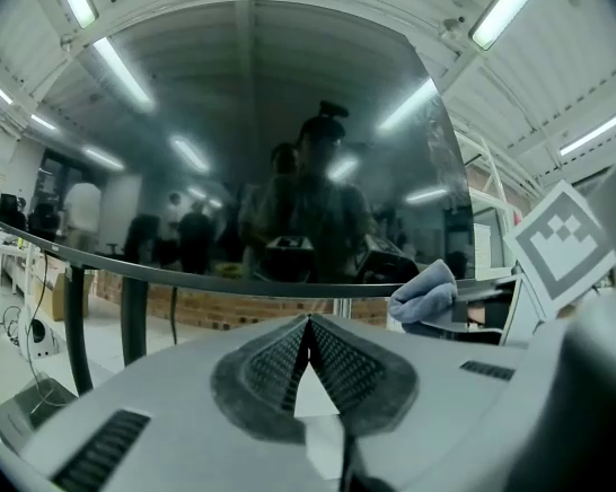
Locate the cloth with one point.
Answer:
[425,295]

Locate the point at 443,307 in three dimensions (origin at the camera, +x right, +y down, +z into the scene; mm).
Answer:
(137, 65, 143)

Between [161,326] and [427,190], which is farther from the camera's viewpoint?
[161,326]

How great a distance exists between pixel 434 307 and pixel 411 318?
3.2 cm

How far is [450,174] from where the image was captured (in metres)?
0.210

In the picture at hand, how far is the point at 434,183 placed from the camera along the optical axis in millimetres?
205

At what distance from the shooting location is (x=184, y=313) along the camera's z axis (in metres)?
0.959

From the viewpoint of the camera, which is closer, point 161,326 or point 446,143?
point 446,143

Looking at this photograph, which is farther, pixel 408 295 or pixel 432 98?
pixel 432 98

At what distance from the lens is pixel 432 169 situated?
0.673 ft

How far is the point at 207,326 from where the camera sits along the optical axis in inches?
37.97

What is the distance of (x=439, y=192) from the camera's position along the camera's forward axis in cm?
20.6

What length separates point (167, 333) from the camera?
742 millimetres

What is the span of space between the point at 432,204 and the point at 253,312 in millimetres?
1097

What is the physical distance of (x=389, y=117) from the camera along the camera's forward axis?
0.636 feet

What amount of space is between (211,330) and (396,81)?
1.362 m

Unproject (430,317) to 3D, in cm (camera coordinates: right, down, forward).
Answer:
(12.9, 7.8, 15.3)

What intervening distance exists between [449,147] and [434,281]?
235mm
